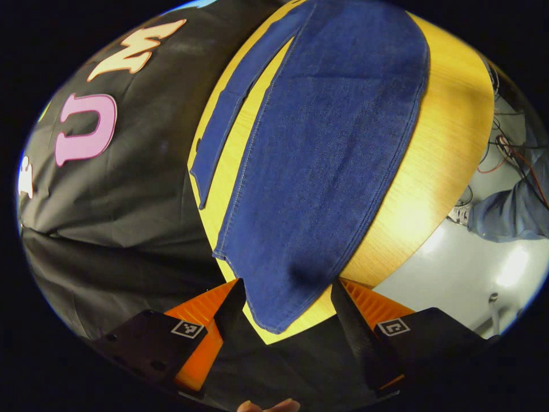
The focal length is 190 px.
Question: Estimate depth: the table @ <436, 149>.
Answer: That's 7.5 centimeters.

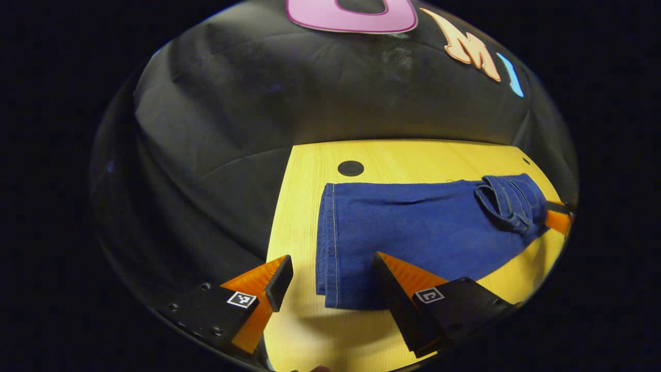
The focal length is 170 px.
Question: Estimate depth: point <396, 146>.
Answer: That's 39.4 centimeters.

